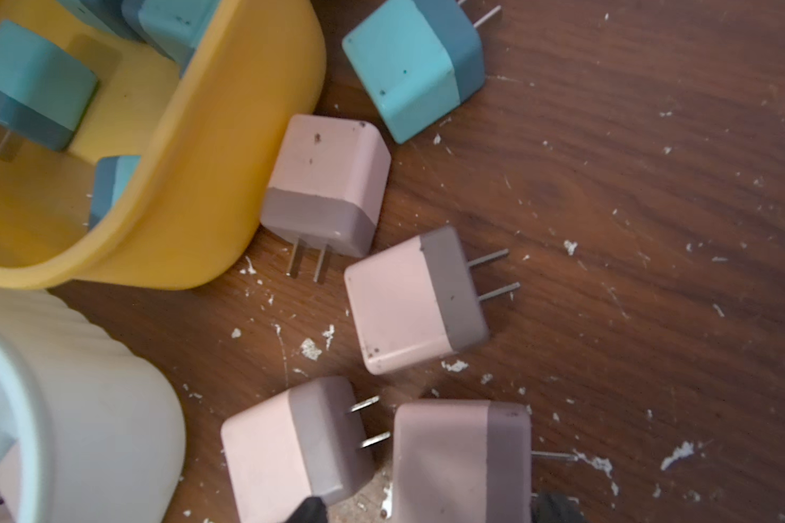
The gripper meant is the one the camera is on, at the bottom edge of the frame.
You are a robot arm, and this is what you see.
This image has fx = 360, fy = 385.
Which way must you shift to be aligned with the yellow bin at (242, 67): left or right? left
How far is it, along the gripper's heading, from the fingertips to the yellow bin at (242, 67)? approx. 7.9 cm
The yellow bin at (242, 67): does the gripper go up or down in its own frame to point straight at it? up
